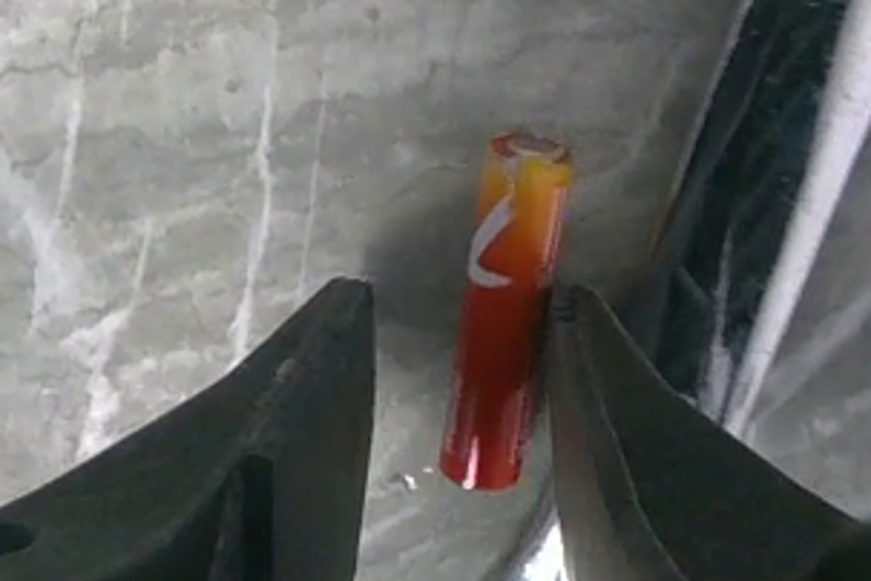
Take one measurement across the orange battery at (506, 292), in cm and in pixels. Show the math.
Real span ≈ 4.4 cm
Endpoints: (475, 488), (531, 136)
Span in pixels = sqrt((531 - 475)^2 + (488 - 136)^2) = 356 px
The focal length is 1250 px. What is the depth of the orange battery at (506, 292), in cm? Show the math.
Depth = focal length * real span / span in pixels = 1250 * 4.4 / 356 = 15.4 cm
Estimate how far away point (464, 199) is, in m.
0.15
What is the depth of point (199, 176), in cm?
15.2
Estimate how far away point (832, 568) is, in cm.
3.4
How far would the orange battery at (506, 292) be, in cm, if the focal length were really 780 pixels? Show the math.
Depth = focal length * real span / span in pixels = 780 * 4.4 / 356 = 9.6 cm
